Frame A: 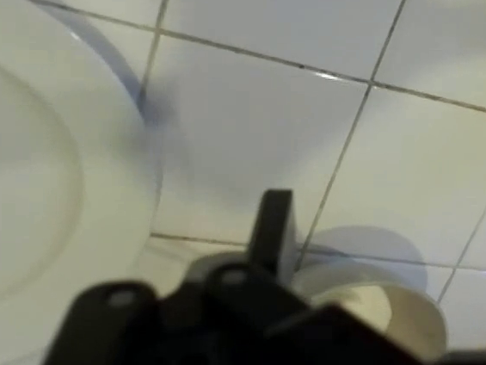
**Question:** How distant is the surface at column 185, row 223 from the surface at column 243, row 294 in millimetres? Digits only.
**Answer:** 242

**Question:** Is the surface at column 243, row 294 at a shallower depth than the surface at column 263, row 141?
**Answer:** Yes.

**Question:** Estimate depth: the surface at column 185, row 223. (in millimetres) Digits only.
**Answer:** 353

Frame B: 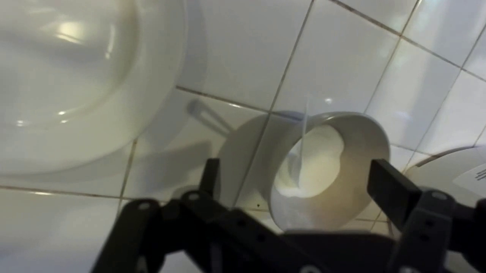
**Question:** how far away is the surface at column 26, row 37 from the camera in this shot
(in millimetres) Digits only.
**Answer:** 179

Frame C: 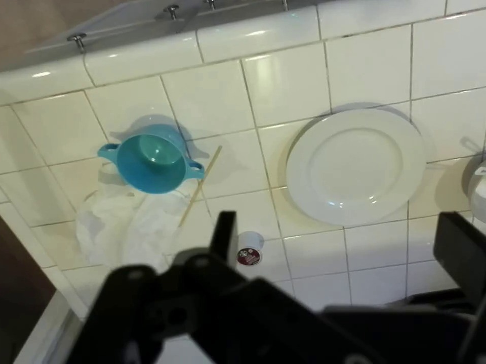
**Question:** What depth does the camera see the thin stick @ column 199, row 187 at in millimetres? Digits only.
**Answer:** 619

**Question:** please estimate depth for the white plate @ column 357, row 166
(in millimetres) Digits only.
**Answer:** 570

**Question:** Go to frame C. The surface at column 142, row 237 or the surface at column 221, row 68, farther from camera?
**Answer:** surface at column 142, row 237

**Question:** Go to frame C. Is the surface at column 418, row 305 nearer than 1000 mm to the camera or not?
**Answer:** Yes.

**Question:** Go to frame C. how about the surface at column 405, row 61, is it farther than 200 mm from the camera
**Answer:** Yes.

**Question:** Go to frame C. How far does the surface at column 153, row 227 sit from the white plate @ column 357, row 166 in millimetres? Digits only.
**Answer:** 365

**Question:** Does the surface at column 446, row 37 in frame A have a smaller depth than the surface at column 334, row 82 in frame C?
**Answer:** Yes.

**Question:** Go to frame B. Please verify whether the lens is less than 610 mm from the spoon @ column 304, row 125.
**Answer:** Yes.

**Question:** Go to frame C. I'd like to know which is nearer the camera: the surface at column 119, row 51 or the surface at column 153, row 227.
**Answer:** surface at column 119, row 51

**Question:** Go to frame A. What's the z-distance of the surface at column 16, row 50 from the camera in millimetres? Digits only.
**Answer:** 275

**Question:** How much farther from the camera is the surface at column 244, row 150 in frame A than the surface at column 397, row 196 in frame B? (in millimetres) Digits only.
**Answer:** 203

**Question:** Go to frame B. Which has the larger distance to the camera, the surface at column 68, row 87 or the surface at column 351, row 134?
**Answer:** surface at column 351, row 134

